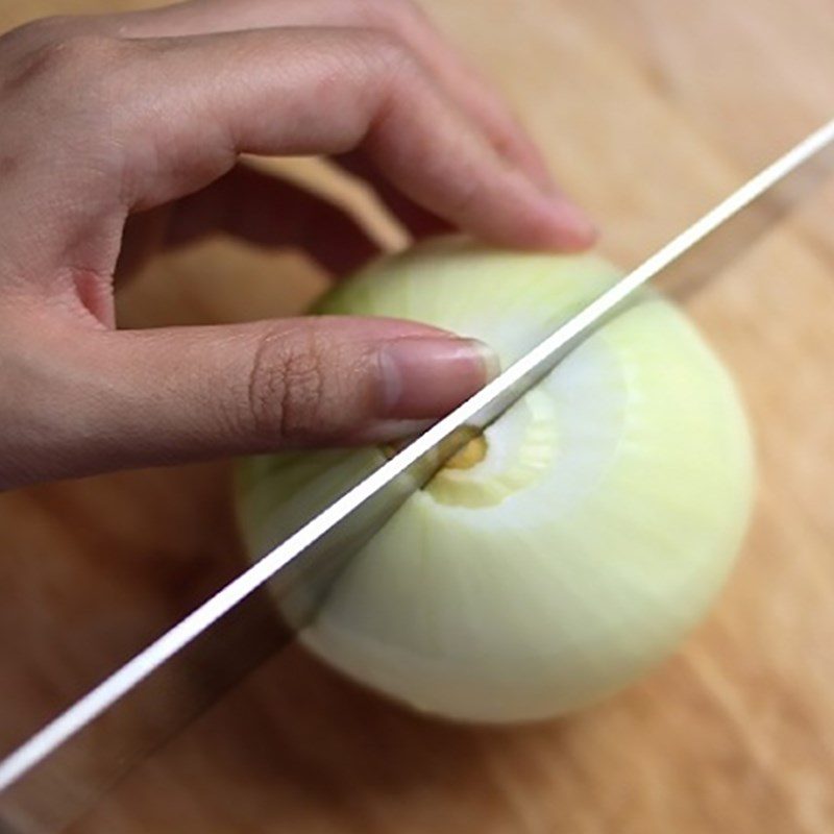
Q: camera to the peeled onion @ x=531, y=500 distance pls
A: 31.4 cm.
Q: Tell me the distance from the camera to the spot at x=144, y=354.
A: 30.2 cm.
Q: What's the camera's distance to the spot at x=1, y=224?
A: 30.5 cm.
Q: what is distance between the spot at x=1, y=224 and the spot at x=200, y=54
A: 4.3 cm.
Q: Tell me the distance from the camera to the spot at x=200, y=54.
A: 32.2 cm.
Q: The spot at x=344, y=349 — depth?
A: 30.2 cm.
